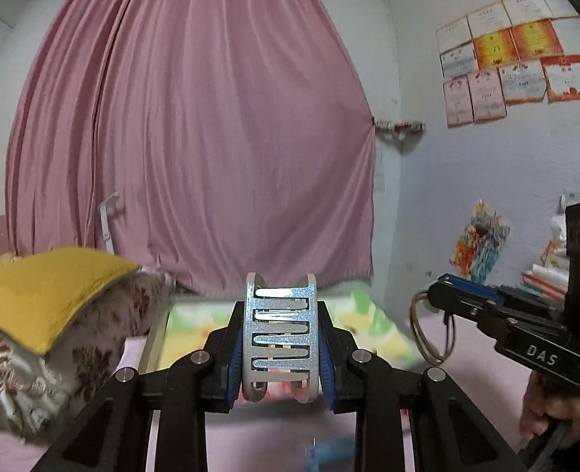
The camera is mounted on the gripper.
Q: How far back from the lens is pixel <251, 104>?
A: 1182 mm
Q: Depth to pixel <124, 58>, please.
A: 960 mm
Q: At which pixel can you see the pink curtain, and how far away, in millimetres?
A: <194, 123>, 1151 mm
